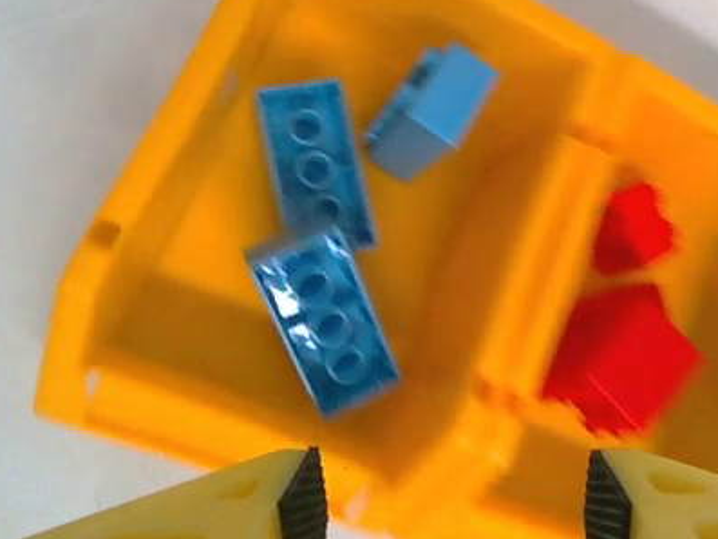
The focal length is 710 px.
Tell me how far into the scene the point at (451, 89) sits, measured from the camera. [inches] 8.9 in
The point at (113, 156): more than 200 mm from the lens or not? Yes
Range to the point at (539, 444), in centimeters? 29.0 cm
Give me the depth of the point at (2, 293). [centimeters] 25.7 cm
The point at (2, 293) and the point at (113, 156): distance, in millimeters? 59 mm
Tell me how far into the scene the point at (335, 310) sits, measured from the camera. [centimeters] 23.8 cm
